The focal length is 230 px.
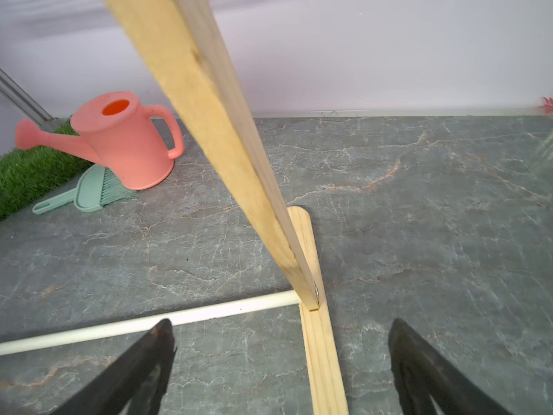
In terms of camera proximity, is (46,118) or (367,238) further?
(46,118)

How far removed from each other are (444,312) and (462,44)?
0.332m

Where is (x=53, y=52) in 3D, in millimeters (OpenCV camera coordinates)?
(-485, -314, 500)

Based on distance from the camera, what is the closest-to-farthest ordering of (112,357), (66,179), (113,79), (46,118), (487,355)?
(487,355) < (112,357) < (66,179) < (113,79) < (46,118)

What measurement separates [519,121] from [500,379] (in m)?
0.332

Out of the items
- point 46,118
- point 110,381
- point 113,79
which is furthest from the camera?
point 46,118

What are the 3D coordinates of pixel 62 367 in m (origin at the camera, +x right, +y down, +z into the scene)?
(-0.247, 0.171, 0.274)

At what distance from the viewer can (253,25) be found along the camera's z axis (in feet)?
1.193

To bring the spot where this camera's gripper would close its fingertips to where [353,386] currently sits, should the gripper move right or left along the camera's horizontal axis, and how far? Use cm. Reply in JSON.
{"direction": "right", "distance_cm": 6.9}

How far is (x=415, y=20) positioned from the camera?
0.309 meters

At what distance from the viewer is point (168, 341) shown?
9.6 centimetres

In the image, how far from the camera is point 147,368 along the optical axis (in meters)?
0.083

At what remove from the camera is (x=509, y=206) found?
272 mm

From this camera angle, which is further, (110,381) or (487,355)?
(487,355)

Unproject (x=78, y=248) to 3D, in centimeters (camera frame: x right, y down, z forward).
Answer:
(-30.8, 5.9, 36.6)

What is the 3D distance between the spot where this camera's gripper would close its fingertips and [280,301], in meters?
0.169

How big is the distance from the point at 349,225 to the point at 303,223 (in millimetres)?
59

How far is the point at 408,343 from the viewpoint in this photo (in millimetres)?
90

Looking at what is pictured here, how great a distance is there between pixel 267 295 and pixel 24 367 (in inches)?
11.89

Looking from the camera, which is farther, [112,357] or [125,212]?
[125,212]

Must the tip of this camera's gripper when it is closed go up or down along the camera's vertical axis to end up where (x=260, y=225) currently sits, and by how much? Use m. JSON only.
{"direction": "up", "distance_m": 0.041}

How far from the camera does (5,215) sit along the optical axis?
1.438 ft

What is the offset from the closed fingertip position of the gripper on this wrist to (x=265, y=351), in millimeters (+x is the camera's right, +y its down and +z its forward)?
(-13, 89, 146)

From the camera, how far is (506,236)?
0.255m

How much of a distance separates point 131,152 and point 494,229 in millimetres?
487

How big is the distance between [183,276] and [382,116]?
388 mm

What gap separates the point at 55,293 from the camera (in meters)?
0.330
